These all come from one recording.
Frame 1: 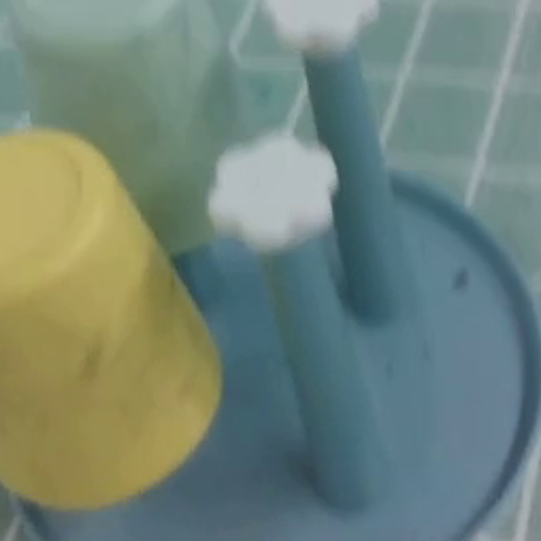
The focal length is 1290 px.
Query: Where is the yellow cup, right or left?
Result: left
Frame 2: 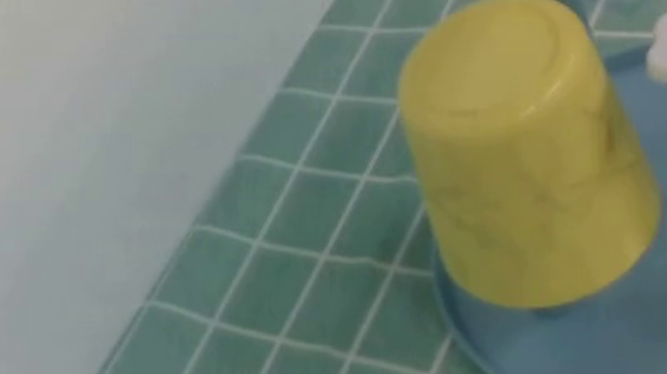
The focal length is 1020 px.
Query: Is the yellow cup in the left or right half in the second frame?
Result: right
